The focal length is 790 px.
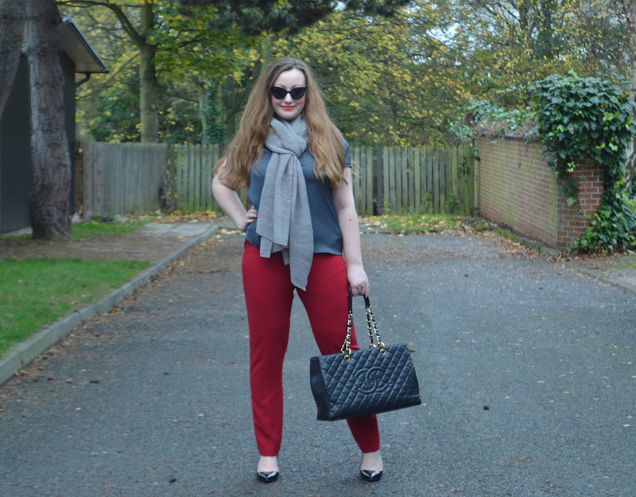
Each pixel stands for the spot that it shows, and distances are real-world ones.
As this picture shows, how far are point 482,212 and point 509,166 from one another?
336cm

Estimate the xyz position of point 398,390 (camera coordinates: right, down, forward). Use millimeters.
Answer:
(342, 604, 3352)

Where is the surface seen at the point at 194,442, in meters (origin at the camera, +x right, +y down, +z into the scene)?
(-0.66, 1.04, 4.24)

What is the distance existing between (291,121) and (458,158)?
17585 mm

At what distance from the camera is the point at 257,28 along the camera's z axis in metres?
13.9

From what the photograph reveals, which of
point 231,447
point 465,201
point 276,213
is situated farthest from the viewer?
point 465,201

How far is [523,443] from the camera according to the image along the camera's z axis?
414 centimetres

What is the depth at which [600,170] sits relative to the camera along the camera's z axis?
1180 cm

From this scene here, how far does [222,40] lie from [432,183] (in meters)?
6.63

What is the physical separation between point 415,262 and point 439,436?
804 cm

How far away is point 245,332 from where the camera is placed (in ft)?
23.6

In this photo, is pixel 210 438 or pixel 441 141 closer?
pixel 210 438

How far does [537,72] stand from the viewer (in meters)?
24.8

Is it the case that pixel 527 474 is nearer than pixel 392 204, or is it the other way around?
pixel 527 474

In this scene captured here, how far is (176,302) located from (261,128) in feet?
18.3

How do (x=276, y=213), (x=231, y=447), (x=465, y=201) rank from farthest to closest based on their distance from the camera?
(x=465, y=201), (x=231, y=447), (x=276, y=213)

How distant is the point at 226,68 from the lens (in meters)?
21.1

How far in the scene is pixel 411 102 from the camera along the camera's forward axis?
81.7 ft

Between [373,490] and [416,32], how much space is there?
22.7 metres

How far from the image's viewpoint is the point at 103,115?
33688 mm

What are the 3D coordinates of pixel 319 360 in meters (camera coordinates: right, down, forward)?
(0.01, 0.47, 3.30)

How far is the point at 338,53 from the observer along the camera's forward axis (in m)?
24.9

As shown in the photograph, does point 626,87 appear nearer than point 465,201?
Yes
